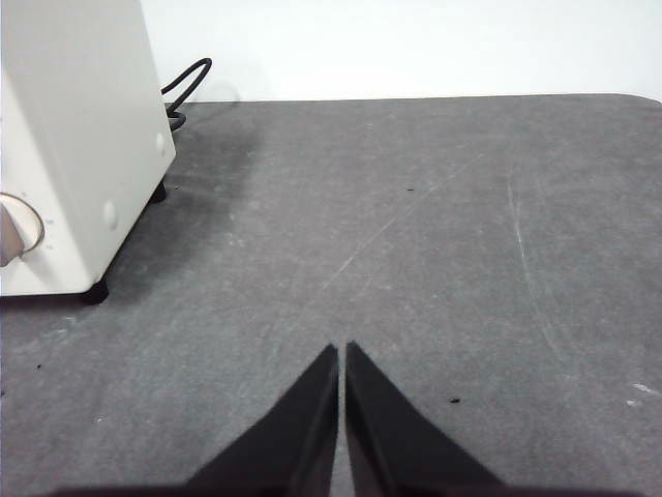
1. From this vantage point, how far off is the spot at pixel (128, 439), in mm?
234 millimeters
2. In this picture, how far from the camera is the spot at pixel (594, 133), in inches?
22.4 inches
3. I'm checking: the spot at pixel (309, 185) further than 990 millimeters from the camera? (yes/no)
no
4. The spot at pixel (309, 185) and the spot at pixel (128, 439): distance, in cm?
28.7 centimeters
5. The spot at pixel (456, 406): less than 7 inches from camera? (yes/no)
no
